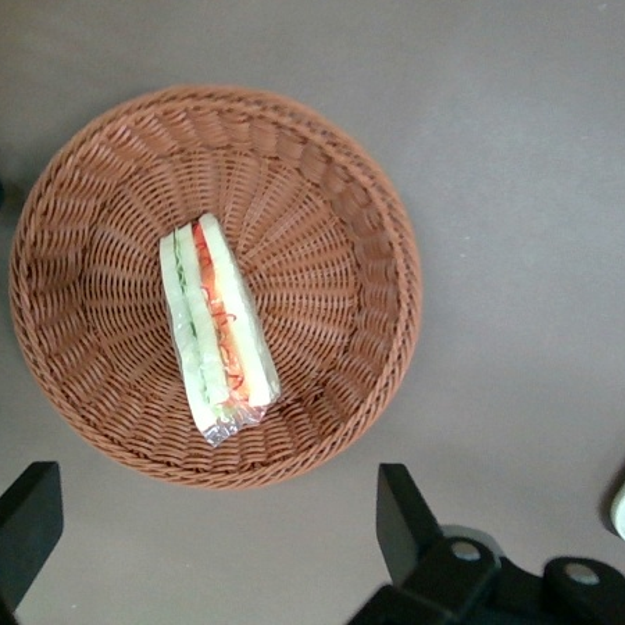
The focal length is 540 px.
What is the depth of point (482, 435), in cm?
45.7
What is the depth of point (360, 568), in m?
0.49
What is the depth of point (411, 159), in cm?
40.6
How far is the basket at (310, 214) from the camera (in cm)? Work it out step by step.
Actual span ≈ 28.9 cm
Edges: (10, 287), (420, 287)
Span in the image = 420 - 10 = 410 px
Depth = focal length × actual span / span in the image = 540 × 28.9 / 410 = 38.1 cm
